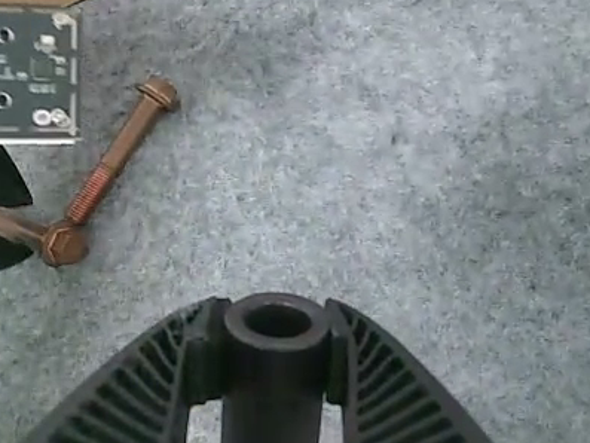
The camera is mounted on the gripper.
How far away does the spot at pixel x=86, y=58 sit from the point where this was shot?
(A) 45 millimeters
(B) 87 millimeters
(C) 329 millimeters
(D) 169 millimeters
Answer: C
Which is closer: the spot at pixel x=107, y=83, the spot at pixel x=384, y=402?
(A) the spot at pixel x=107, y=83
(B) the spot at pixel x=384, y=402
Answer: B
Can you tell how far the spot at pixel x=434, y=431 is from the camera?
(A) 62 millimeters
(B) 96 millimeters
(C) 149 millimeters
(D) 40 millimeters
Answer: B
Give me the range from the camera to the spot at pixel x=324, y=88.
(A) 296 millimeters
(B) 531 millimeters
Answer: A
